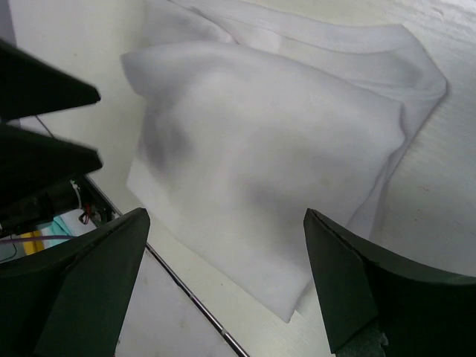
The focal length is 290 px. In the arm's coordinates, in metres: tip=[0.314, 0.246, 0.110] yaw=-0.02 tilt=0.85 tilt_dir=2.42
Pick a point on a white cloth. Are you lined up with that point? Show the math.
White cloth: pixel (258, 137)
Spot straight below the gripper: (313, 170)
Gap right in the image: about -0.049 m
Gap up in the image: about 0.017 m
Image right, in the arm's axes = (cos(yaw), sin(yaw)) = (cos(-0.02), sin(-0.02)) = (1.000, -0.020)
Image up, in the arm's axes = (-sin(yaw), cos(yaw)) = (0.020, 1.000)
Move = gap right * image right + gap up * image up = -0.049 * (1.000, -0.020) + 0.017 * (0.020, 1.000) = (-0.049, 0.018) m
New position = tip + move = (0.314, 0.246) + (-0.049, 0.018) = (0.265, 0.264) m
Length of the move = sqrt((-0.049)^2 + 0.018^2) = 0.052 m
Lined up (within 0.02 m)? 0.052 >= 0.02, so no
